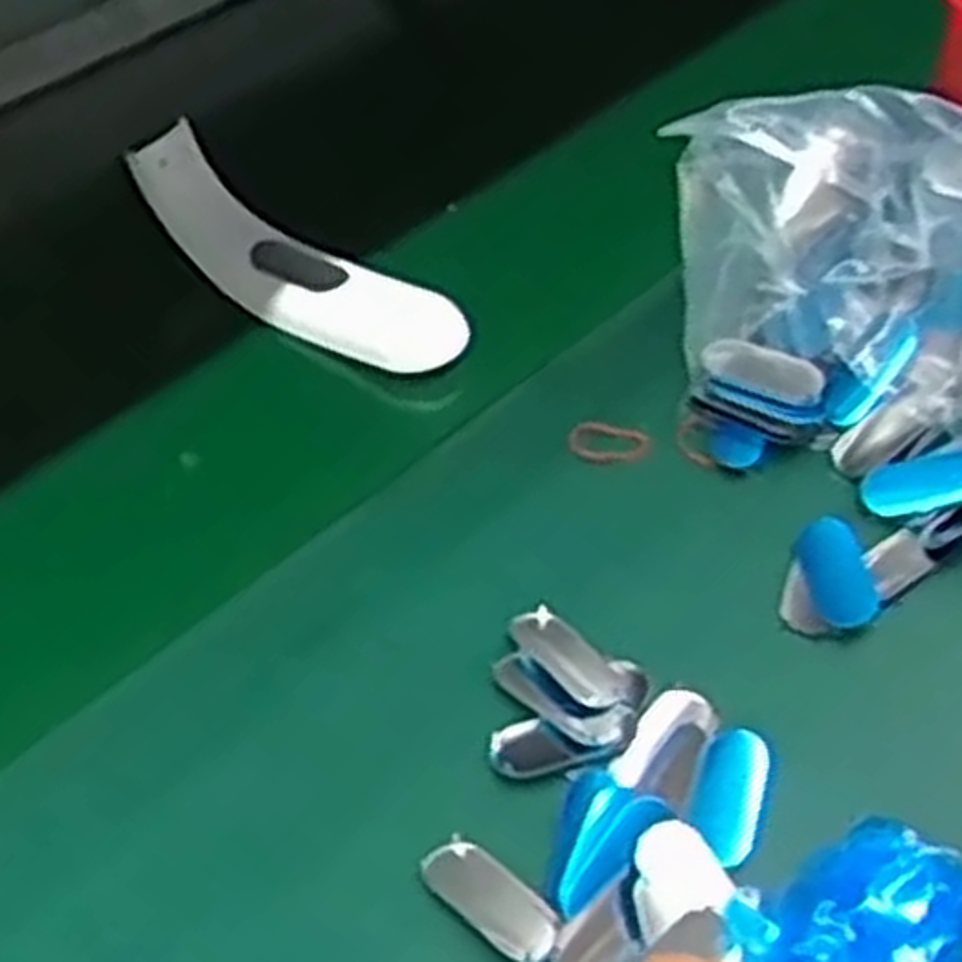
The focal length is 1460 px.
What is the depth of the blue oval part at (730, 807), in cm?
54.6
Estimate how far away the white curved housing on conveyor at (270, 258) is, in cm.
75.2
